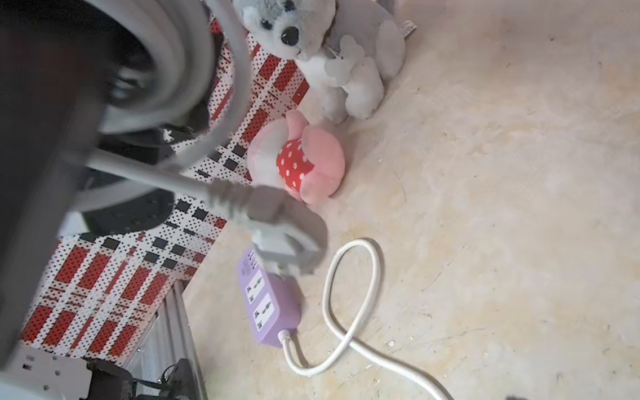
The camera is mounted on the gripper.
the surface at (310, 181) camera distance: 20.0 inches
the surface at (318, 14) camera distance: 18.2 inches
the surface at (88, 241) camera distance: 30.3 inches
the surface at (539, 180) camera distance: 11.7 inches
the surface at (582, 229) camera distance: 9.9 inches
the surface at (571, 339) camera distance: 9.0 inches
